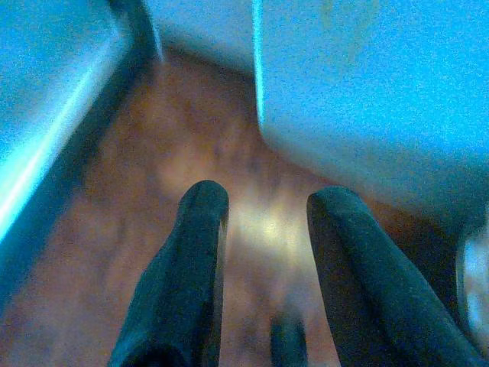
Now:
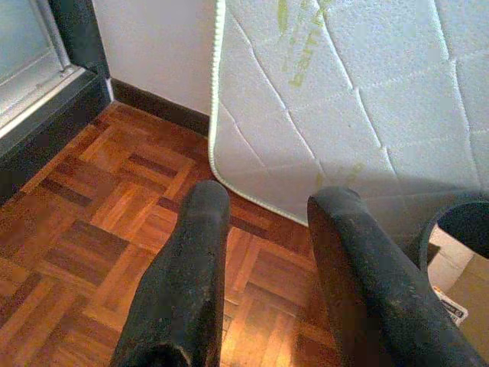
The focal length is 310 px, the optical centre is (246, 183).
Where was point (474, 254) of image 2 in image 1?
out of view
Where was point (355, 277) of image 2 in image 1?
on the gripper
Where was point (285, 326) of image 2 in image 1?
hidden
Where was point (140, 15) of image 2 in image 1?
out of view
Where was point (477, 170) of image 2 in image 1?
out of view
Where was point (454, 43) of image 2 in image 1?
out of view
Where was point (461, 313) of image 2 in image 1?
out of view
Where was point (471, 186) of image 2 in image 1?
out of view
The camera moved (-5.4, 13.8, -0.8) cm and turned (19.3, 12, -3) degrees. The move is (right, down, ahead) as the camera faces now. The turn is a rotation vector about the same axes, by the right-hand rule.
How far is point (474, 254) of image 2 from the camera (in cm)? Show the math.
In image 1: out of view, so can't triangulate
Estimated depth ≈ 46.0 cm
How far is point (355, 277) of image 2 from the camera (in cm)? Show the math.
In image 1: it moves with the camera, so can't triangulate
Estimated depth ≈ 6.3 cm
